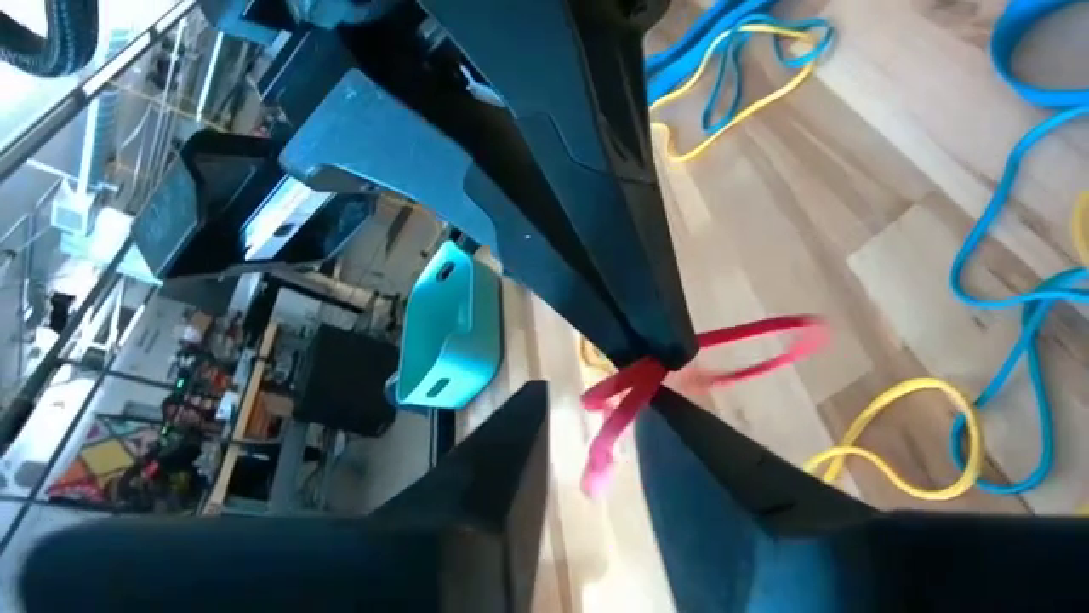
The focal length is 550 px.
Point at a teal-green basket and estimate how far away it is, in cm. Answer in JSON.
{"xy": [451, 339], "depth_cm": 46.2}
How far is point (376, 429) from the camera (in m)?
3.511
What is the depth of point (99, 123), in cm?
383.3
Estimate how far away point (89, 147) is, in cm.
387.7
